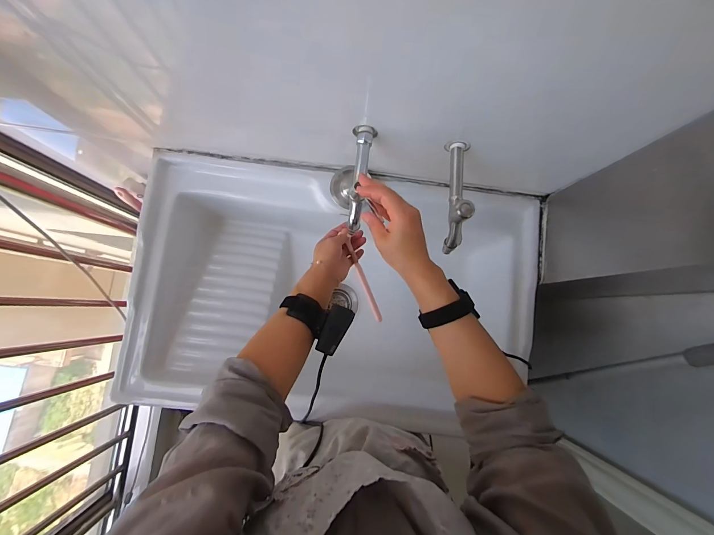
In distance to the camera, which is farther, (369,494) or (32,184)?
(32,184)

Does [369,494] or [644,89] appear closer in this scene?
[369,494]

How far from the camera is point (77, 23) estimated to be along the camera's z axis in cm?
73.6

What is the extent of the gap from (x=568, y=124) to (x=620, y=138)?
85mm

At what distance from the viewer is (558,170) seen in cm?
61.6

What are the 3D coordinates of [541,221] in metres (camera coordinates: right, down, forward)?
(0.392, -0.099, 0.678)

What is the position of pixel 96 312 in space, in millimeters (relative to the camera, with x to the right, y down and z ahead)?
(-879, 152, 1078)

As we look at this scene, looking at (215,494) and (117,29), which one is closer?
(215,494)

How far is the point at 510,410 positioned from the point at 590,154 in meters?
0.47

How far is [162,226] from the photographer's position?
2.183 ft

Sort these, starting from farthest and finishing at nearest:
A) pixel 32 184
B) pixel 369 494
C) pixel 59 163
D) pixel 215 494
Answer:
pixel 59 163
pixel 32 184
pixel 369 494
pixel 215 494

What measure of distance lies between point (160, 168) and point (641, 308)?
102.6cm

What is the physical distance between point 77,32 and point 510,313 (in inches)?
45.94

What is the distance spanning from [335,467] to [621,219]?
90.4 centimetres

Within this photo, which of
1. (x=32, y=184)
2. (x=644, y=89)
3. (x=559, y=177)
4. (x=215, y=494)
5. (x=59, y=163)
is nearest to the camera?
(x=215, y=494)

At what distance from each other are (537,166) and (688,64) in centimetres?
26.0

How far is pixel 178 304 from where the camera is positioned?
0.70m

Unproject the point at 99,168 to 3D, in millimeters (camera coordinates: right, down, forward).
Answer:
(-716, -277, 888)

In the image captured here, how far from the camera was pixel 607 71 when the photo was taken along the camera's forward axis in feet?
1.56

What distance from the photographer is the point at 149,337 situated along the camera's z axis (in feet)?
2.13

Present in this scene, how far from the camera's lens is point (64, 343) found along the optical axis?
0.84 m

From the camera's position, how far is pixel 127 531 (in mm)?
225

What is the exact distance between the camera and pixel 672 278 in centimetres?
60.4
